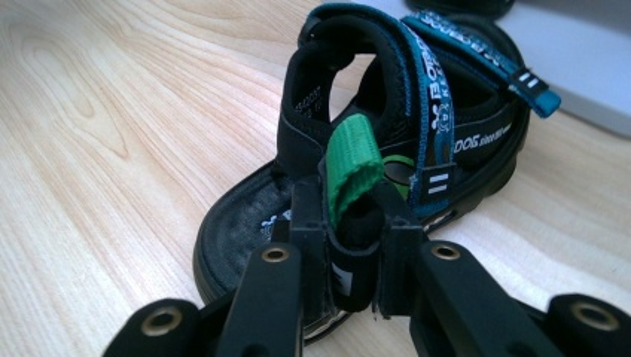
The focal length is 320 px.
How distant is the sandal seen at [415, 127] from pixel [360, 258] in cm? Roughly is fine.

4cm

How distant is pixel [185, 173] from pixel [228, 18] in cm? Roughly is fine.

14cm

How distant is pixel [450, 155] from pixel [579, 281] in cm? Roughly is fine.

10cm

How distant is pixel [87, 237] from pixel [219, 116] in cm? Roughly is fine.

10cm

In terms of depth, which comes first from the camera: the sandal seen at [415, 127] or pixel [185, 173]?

the sandal seen at [415, 127]

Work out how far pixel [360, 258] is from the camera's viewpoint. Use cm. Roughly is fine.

8cm

